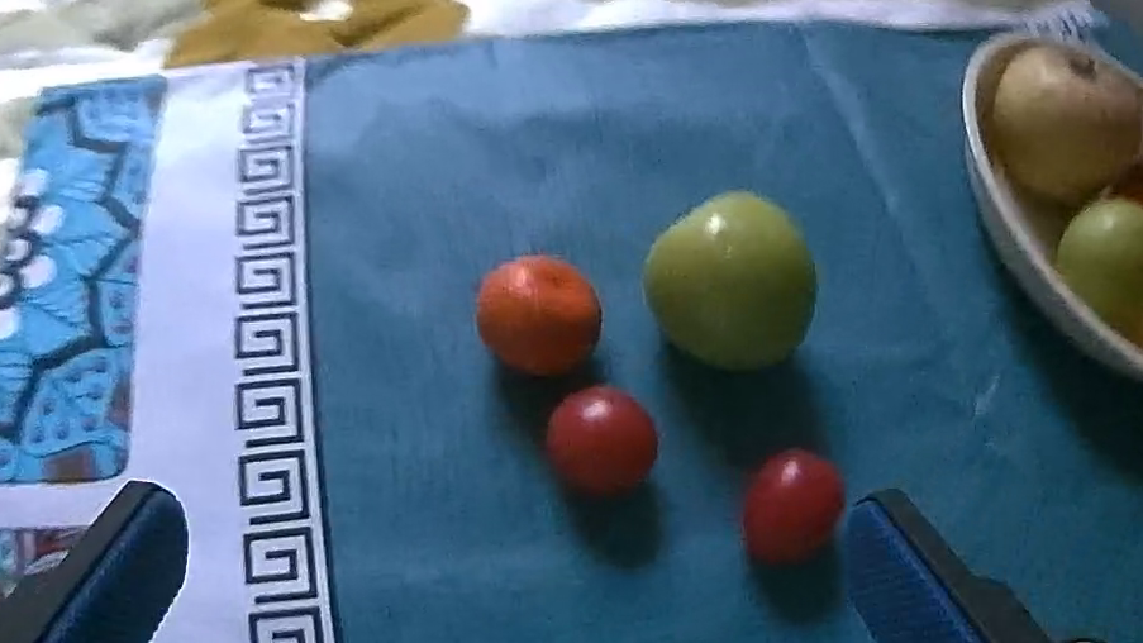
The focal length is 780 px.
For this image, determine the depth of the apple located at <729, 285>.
22 centimetres.
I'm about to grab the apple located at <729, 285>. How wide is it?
5 centimetres.
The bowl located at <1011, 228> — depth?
25 centimetres.
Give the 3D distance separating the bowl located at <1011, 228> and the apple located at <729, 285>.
13 centimetres.
